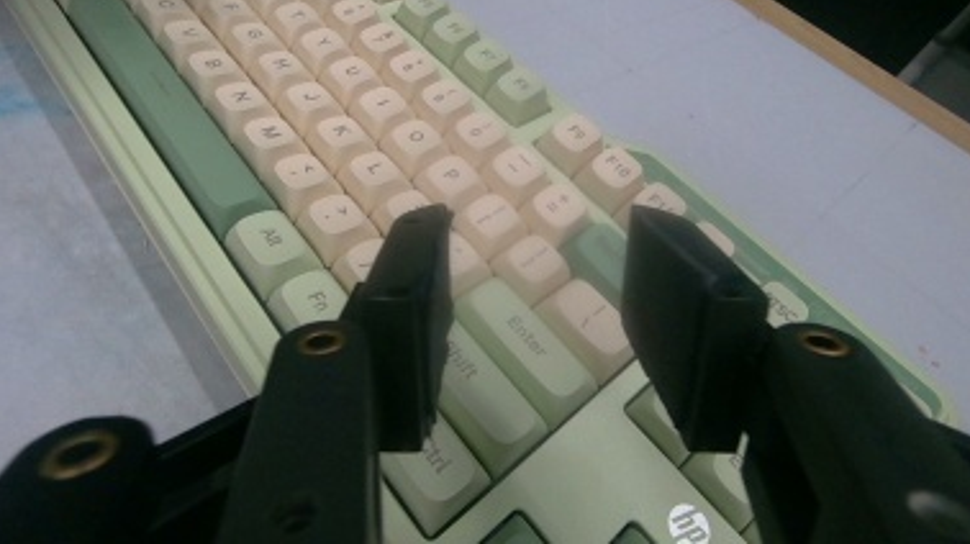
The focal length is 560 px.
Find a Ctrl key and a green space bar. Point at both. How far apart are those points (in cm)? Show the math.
Ctrl key: pixel (437, 476), depth ≈ 11.9 cm
Green space bar: pixel (221, 186), depth ≈ 15.5 cm
Difference across the image ≈ 9.1 cm
Depth difference = 15.5 - 11.9 = 3.6 cm
Total distance = √(difference across the image² + depth difference²) = √(9.1² + 3.6²) = 9.8 cm
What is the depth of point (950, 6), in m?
1.267
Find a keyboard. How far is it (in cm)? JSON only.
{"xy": [301, 101], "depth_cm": 18.1}
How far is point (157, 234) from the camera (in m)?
0.156
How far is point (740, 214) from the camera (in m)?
0.244
